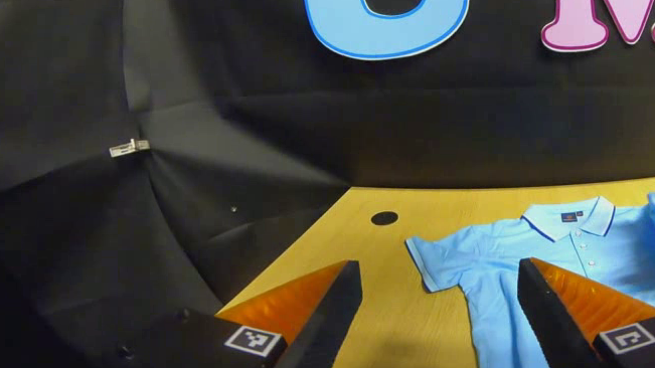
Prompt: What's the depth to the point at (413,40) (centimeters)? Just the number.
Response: 45.9

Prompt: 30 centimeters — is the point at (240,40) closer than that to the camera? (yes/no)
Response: no

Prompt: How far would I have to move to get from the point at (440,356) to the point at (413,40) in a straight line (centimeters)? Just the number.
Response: 51.7

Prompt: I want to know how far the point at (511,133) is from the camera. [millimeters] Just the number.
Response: 507

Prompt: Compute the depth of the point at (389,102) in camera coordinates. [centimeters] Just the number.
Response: 56.7

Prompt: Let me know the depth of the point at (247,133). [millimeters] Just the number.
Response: 749

